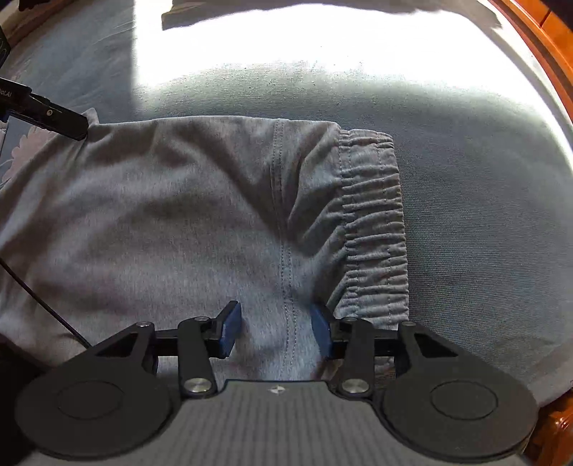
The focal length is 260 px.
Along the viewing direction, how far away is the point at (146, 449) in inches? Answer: roughly 1.4 inches
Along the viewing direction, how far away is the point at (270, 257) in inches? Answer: roughly 6.7 inches
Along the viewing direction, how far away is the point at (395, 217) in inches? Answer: roughly 5.6 inches
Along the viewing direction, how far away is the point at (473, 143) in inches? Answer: roughly 7.8 inches
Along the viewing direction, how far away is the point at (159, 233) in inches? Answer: roughly 7.1 inches
